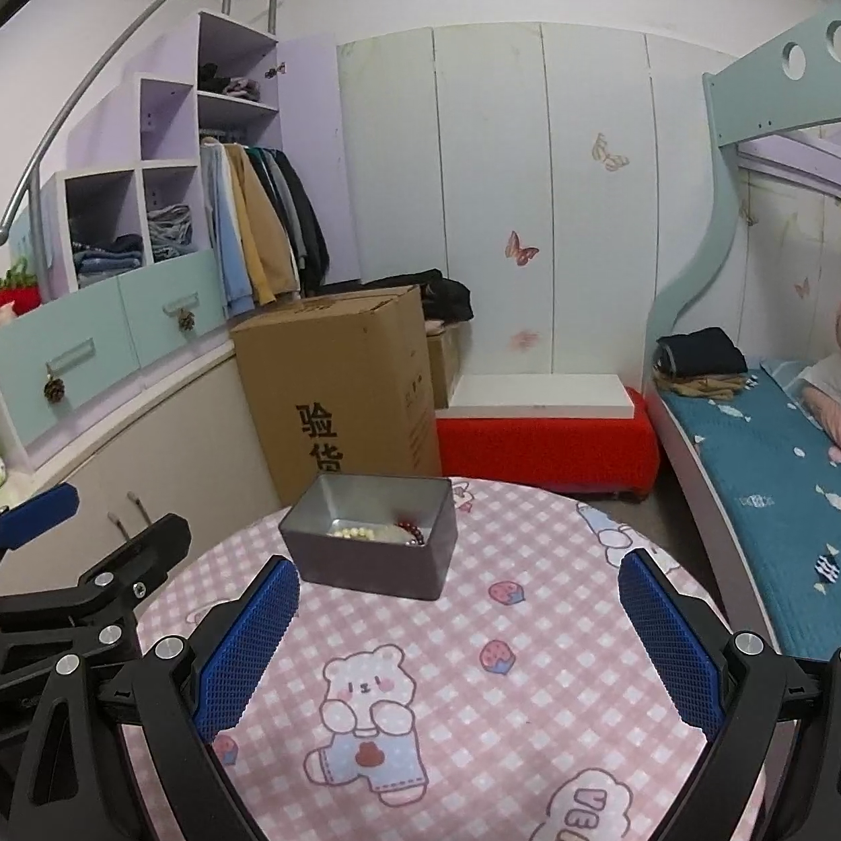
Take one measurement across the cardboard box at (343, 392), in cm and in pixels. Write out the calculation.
Real span ≈ 52.9 cm
Edges: (250, 411), (430, 376)
Span in the image = √((430 - 250)² + (411 - 376)²) = 183 px
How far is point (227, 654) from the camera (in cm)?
7.0
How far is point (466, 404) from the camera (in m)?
1.455
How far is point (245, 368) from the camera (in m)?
1.011
